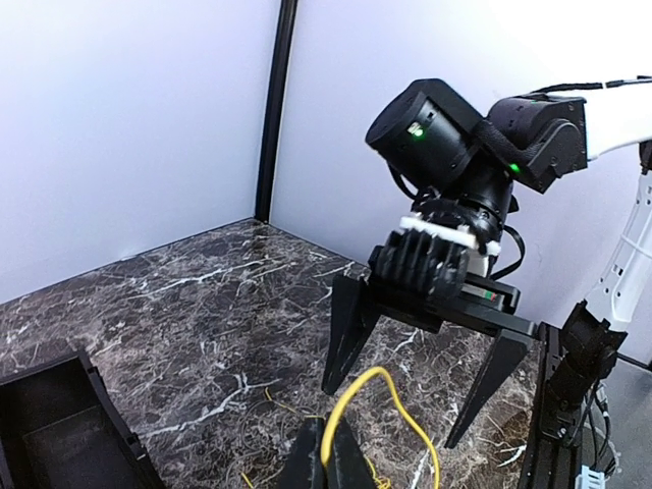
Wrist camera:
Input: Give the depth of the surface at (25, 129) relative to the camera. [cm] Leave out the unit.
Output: 38.0
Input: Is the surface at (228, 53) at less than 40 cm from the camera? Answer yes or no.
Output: no
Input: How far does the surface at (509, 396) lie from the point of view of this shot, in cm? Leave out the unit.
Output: 40.7
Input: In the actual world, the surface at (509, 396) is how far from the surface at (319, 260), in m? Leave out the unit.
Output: 0.440
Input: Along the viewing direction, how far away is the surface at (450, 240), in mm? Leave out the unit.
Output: 132
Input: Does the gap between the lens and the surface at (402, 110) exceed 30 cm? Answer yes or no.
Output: no
